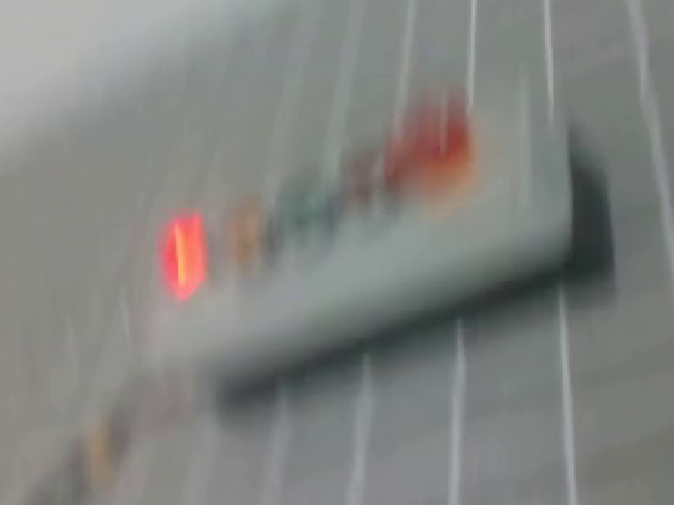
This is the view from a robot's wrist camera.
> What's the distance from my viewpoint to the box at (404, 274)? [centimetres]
43.6 centimetres
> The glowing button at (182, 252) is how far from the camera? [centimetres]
48.7 centimetres
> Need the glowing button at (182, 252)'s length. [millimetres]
41 millimetres
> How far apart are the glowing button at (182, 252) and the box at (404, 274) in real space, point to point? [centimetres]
11.0 centimetres
